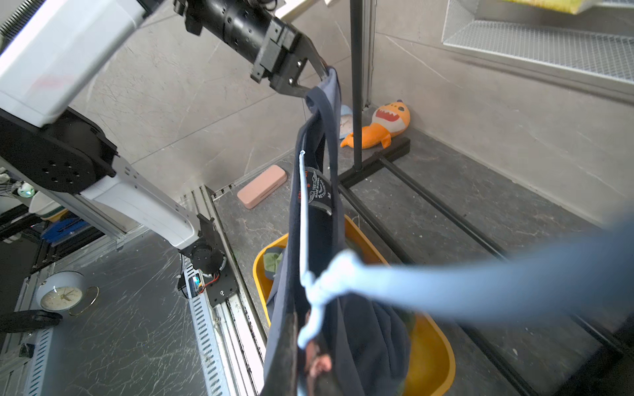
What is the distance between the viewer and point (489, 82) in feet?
1.78

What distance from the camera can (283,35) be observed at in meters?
0.24

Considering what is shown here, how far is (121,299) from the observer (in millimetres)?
579

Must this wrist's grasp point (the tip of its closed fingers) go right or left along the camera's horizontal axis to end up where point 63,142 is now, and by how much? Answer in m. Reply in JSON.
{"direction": "left", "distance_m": 0.289}

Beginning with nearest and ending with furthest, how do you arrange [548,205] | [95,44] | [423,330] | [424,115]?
1. [95,44]
2. [423,330]
3. [548,205]
4. [424,115]

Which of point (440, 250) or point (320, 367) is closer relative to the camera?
point (320, 367)

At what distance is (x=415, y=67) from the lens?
2.268 feet

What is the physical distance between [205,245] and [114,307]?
335 millimetres

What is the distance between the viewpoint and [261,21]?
258 mm

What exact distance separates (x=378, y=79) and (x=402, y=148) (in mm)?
322

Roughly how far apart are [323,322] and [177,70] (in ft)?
2.27

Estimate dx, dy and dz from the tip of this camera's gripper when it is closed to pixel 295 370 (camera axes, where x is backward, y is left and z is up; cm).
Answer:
(3.0, 0.4, 0.3)

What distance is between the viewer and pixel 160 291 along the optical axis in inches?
22.44

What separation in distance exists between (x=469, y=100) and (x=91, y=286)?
114.4 centimetres

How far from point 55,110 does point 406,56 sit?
32.38 inches

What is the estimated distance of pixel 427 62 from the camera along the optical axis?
0.65 m

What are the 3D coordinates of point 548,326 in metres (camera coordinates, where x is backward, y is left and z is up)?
(-0.389, -0.426, -0.209)

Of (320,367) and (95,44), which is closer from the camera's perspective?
(320,367)

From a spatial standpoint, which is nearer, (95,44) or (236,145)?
(95,44)

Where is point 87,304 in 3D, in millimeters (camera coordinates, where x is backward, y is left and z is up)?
(-585, 577, -261)

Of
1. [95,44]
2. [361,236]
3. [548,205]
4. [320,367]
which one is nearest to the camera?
[320,367]

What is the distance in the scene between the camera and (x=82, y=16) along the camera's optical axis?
0.22 m

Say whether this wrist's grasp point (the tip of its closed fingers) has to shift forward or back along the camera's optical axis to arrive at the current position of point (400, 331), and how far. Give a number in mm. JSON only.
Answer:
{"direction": "forward", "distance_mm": 232}

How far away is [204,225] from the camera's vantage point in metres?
0.49

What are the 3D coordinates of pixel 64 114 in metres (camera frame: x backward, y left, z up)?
(-0.284, 0.309, 0.101)

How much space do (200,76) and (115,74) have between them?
0.18m

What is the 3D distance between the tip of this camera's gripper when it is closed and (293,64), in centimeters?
26.9
